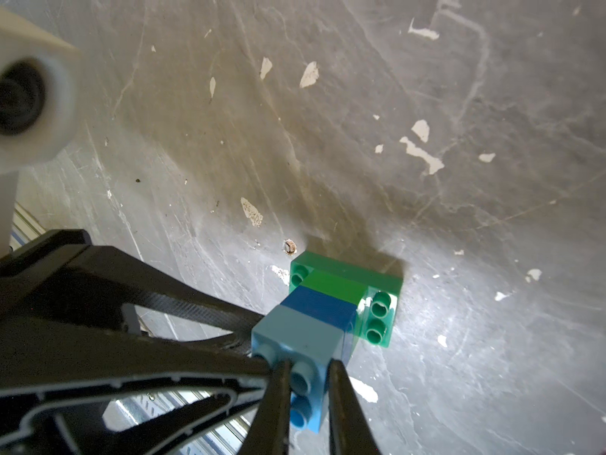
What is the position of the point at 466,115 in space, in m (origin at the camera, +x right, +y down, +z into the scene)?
(0.067, -0.043, 0.105)

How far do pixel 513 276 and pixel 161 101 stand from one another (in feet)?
0.728

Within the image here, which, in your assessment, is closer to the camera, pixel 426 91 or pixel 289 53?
pixel 426 91

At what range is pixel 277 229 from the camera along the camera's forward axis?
160 millimetres

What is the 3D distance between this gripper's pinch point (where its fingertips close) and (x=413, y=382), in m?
0.087

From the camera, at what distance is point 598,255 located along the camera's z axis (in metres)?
0.098

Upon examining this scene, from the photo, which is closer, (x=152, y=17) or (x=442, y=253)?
(x=442, y=253)

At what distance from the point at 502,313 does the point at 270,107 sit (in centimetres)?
14.9

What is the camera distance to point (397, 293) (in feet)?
0.410

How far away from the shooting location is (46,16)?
205 millimetres

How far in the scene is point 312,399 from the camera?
0.290 feet

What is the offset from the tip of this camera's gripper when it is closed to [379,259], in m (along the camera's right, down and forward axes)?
(0.040, -0.035, 0.042)

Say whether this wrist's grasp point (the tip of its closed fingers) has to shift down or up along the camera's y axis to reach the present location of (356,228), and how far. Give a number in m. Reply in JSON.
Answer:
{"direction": "up", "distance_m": 0.050}

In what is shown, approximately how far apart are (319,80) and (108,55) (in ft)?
0.547

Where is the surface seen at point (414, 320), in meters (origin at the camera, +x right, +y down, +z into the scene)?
(0.060, 0.046, 0.137)

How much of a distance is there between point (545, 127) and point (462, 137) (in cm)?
2.7

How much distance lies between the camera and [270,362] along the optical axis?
3.76 inches

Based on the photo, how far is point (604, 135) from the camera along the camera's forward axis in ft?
0.292

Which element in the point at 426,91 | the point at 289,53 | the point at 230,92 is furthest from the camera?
the point at 230,92

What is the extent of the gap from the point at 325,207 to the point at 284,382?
85 mm

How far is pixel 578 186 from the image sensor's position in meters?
0.095

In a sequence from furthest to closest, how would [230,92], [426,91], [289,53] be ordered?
[230,92] → [289,53] → [426,91]

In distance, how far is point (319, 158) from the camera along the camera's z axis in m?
0.136

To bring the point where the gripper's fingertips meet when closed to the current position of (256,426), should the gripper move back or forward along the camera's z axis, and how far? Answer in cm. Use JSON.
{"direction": "back", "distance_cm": 3.0}

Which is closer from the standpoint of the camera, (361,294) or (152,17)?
(361,294)

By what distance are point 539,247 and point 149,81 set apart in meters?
0.236

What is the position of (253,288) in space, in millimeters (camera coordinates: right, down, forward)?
(-35, 41, 184)
